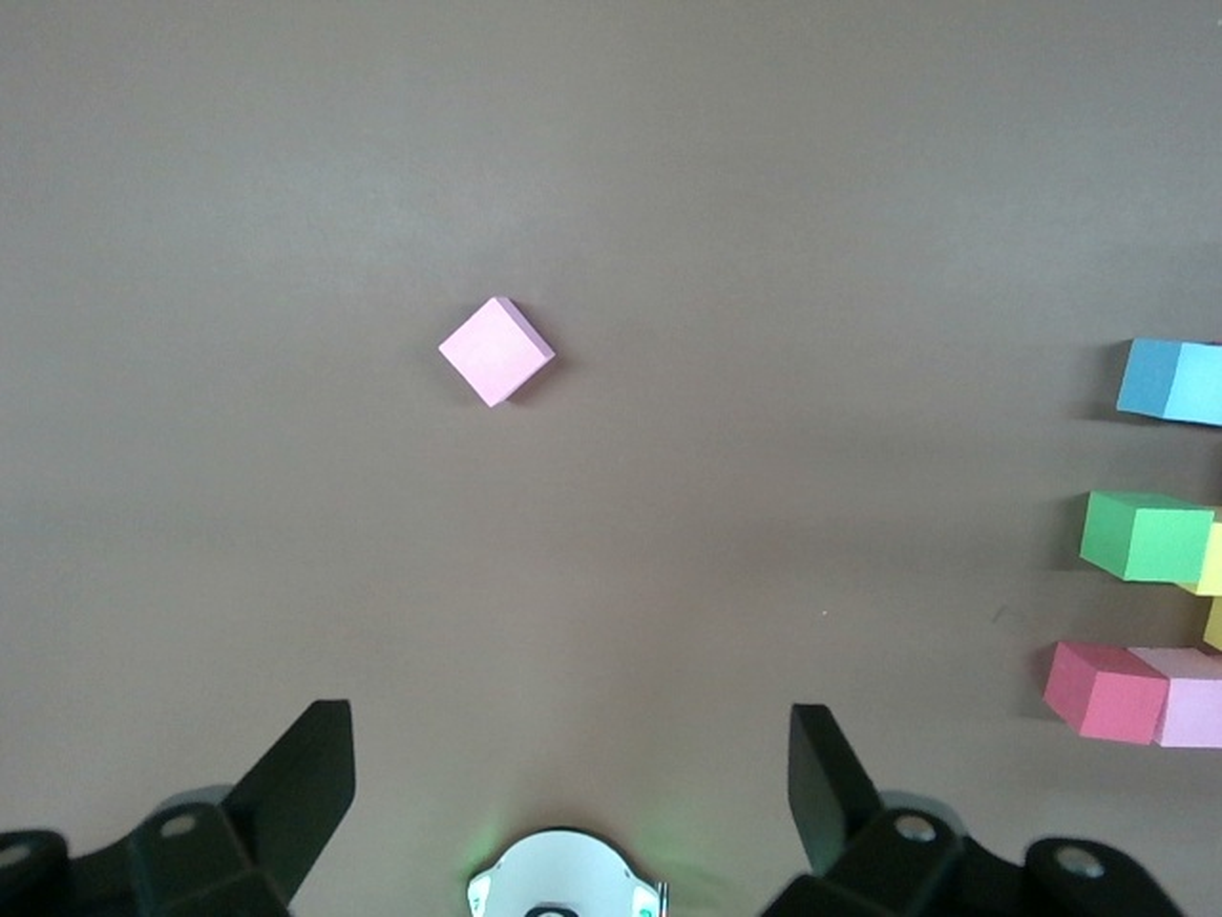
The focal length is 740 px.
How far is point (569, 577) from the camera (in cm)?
67.0
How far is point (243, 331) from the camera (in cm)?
63.5
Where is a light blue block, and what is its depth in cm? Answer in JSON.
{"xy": [1173, 377], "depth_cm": 55.0}
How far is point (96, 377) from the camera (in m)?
0.648
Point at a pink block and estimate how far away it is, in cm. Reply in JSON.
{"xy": [499, 352], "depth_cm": 57.0}
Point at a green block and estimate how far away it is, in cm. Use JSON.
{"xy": [1142, 535], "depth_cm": 57.9}
